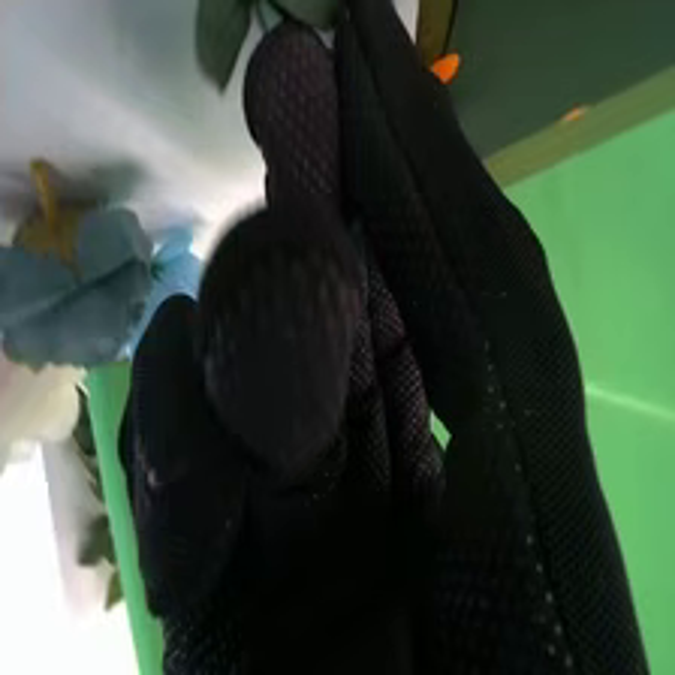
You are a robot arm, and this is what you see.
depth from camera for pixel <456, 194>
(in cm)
About 6.7 centimetres
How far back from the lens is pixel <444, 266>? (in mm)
About 65 millimetres
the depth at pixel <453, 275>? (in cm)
About 6.4 centimetres
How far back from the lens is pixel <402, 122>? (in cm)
About 7.0 centimetres
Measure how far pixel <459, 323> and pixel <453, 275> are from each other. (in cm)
About 0.5 centimetres
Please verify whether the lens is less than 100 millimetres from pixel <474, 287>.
Yes
